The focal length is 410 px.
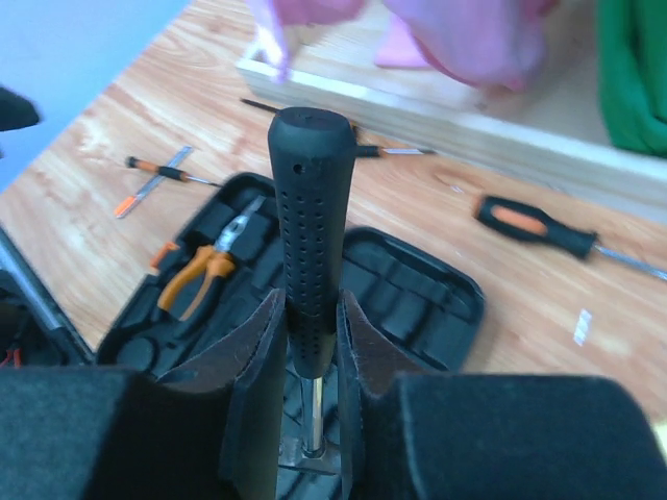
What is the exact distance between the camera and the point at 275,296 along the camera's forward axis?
0.441 feet

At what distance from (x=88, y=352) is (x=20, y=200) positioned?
308mm

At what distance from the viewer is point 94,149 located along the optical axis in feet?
1.928

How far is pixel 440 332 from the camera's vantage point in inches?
12.01

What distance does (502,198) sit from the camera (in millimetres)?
336

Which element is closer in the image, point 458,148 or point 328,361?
point 328,361

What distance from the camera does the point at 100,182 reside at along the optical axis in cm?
55.0

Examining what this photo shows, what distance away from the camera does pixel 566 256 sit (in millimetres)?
326

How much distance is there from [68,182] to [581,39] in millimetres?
659

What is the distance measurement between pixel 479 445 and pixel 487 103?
434 millimetres

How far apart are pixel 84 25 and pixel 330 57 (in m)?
0.418

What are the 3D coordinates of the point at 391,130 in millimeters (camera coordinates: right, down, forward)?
(62, -119, 414)

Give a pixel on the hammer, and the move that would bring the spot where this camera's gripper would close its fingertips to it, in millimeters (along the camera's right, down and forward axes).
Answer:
(307, 208), offset (0, -30, -42)

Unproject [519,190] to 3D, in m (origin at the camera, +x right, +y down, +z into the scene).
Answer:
(0.170, -0.052, 0.363)

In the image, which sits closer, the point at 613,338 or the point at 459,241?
the point at 613,338

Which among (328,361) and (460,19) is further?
(460,19)

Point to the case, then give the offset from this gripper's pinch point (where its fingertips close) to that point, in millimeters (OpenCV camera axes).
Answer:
[423,286], offset (85, 14, 195)

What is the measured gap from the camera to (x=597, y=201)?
0.332m

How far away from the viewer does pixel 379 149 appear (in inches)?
16.40
